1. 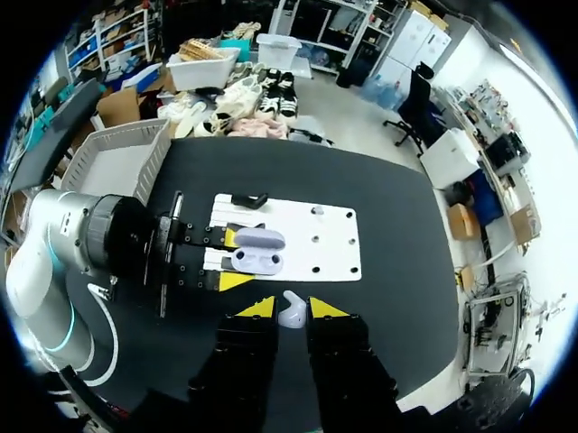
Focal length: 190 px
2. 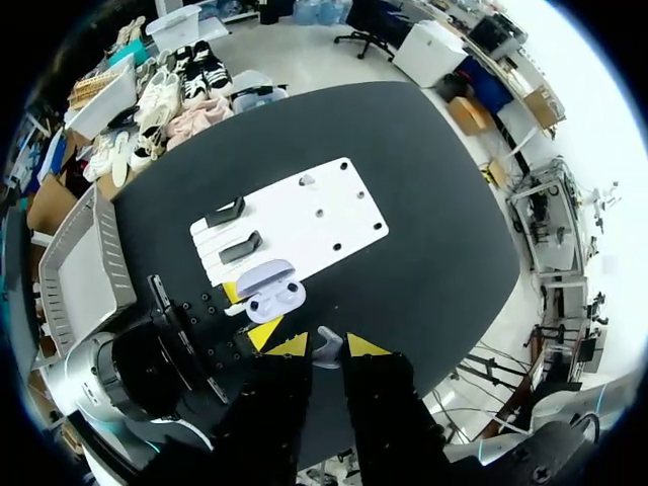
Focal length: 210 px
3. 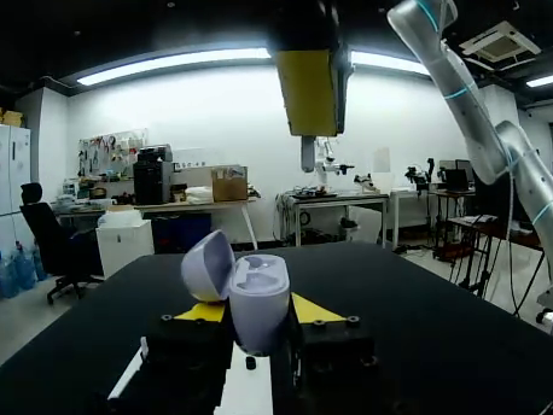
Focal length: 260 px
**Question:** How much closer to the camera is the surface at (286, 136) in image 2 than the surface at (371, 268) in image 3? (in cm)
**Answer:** 17.2 cm.

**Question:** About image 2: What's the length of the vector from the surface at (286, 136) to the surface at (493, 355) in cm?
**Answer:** 216.4 cm.

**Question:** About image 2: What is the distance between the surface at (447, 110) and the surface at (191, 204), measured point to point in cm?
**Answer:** 235.0 cm.

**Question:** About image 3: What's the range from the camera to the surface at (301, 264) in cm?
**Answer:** 58.0 cm.

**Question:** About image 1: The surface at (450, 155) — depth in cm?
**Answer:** 140.3 cm.

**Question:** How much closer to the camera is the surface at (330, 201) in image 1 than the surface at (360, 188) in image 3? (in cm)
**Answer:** 232.1 cm.

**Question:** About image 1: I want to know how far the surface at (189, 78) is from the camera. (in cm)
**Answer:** 75.4 cm.

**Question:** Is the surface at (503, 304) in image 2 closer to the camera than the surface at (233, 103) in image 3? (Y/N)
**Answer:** Y.

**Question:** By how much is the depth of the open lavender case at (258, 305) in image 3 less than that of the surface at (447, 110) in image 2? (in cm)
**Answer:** 147.3 cm.

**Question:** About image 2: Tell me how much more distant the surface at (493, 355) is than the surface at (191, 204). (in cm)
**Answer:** 102.7 cm.

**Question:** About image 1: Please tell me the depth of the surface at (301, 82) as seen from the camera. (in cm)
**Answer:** 206.0 cm.

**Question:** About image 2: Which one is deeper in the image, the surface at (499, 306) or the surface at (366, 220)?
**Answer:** The surface at (499, 306).

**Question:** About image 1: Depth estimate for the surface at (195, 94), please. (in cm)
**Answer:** 71.6 cm.

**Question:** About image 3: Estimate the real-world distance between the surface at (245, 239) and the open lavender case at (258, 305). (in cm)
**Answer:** 312.1 cm.

